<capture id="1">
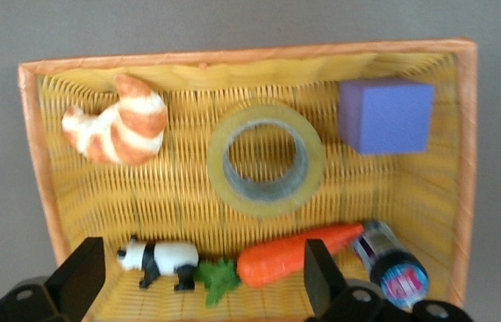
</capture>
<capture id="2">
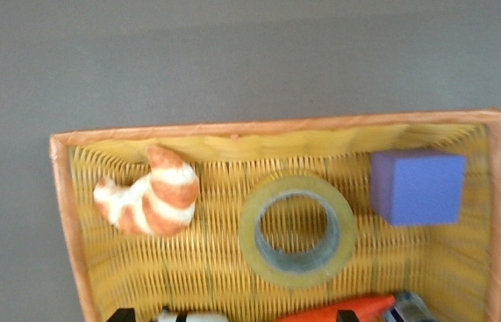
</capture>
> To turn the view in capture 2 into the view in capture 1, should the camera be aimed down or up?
down
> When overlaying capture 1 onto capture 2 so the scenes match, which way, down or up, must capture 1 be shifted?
down
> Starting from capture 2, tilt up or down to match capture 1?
down
